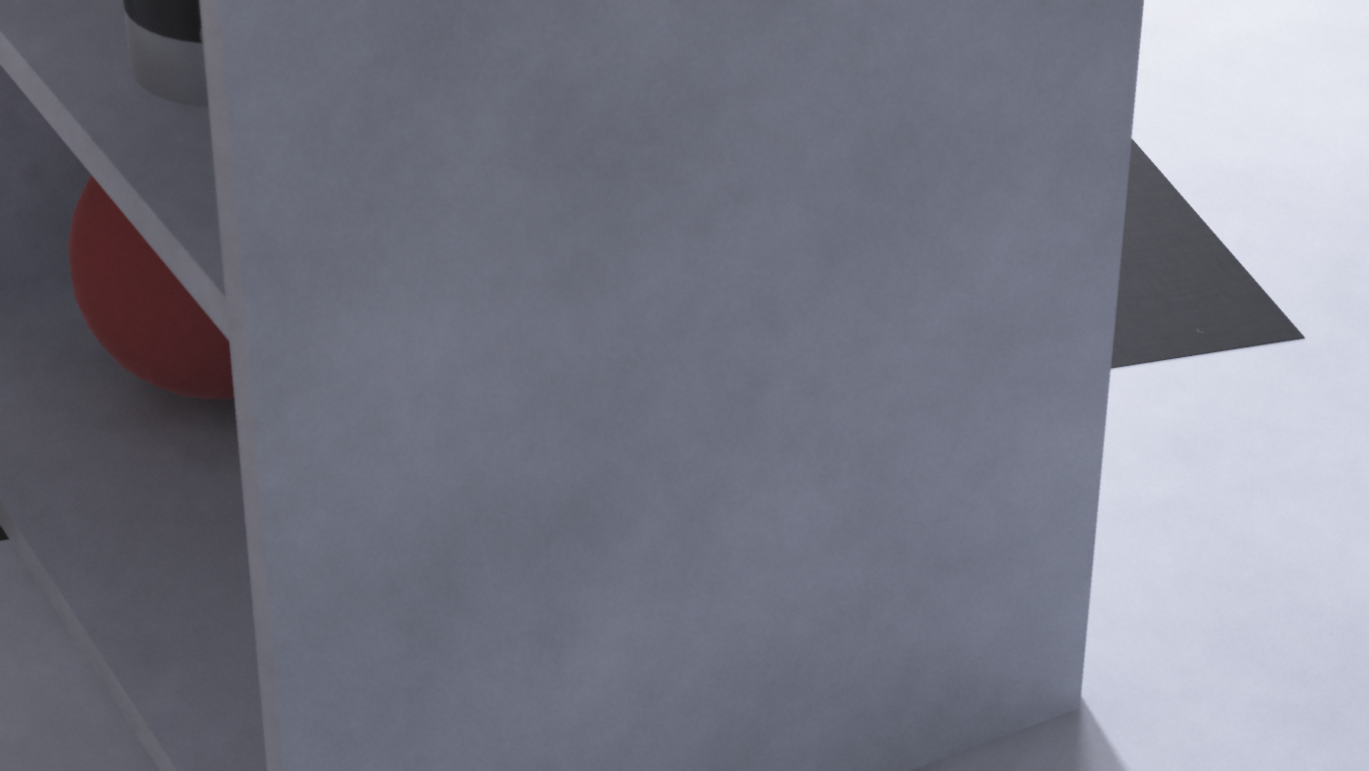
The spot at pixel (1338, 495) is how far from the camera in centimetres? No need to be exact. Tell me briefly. Looks like 83 cm.
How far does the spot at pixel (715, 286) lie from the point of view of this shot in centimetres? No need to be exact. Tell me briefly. Around 63 cm.
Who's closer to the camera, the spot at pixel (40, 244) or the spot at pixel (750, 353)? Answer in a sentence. Pretty sure it's the spot at pixel (750, 353).
